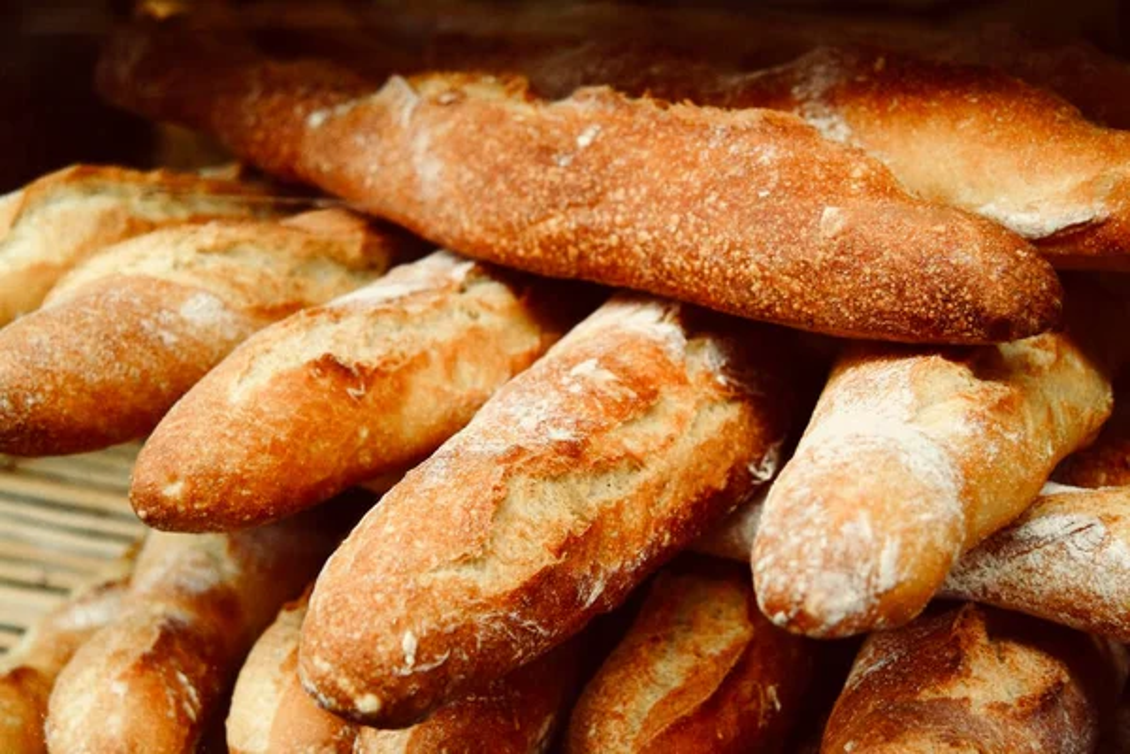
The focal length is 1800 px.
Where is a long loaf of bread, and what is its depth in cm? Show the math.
Pixel: (614, 189)
Edge pixels: (102, 68), (1051, 295)
Apparent size = √((1051 - 102)² + (295 - 68)²) = 976 px
Real size ≈ 38.0 cm
Depth = focal length × real size / apparent size = 1800 × 38.0 / 976 = 70.1 cm
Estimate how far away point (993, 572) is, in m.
0.642
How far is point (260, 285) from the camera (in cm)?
77.0
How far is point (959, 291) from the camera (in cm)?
62.2
